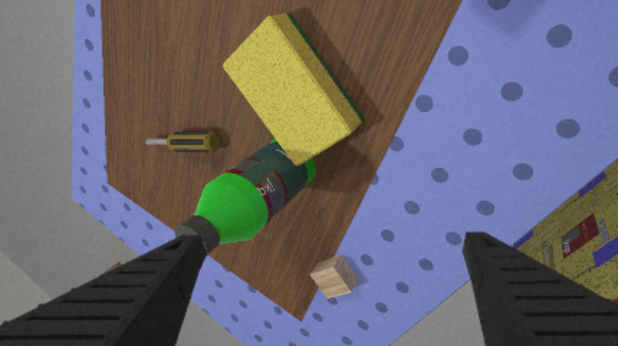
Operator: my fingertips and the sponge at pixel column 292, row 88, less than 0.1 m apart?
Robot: no
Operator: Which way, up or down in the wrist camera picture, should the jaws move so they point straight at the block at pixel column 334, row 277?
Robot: down
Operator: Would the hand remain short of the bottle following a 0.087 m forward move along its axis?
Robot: yes
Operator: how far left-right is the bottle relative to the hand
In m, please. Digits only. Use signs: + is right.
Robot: -0.080
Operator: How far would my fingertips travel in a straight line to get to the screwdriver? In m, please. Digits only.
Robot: 0.327
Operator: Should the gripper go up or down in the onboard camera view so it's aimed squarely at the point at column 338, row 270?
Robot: down
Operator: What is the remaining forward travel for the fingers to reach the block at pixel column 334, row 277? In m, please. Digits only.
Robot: 0.167
